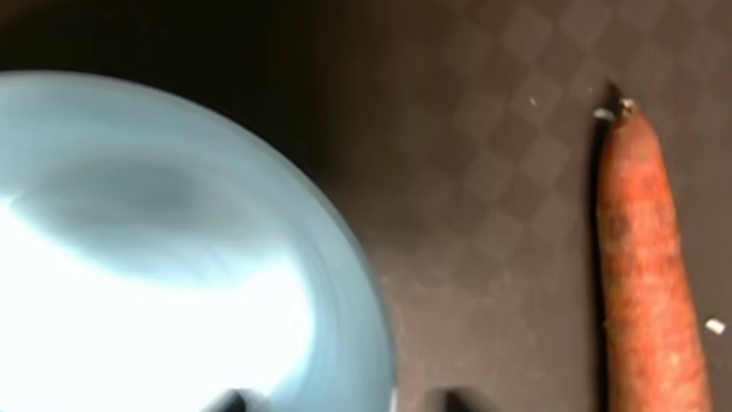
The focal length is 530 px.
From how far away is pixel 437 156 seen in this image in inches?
5.76

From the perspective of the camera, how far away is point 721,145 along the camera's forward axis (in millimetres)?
163

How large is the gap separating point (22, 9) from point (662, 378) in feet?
0.607

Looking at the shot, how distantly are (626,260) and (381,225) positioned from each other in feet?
0.215

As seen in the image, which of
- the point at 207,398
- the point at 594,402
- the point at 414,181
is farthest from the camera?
the point at 594,402

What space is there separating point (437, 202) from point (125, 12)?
92mm

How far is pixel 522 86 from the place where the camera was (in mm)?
148

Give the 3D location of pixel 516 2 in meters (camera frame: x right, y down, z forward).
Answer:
(0.039, -0.053, 0.144)

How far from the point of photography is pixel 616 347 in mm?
152

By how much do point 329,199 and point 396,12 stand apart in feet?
0.166

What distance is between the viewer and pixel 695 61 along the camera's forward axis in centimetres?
15.7

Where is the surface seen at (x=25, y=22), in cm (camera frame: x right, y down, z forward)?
(-7.9, -4.3, 12.1)

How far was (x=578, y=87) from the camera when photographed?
151 millimetres

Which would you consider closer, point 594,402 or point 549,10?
point 549,10

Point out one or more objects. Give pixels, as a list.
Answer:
- pale blue-white bowl (92,292)

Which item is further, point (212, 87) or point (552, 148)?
point (552, 148)

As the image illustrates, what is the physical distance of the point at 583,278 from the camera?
16.1 cm

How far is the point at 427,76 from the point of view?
142mm
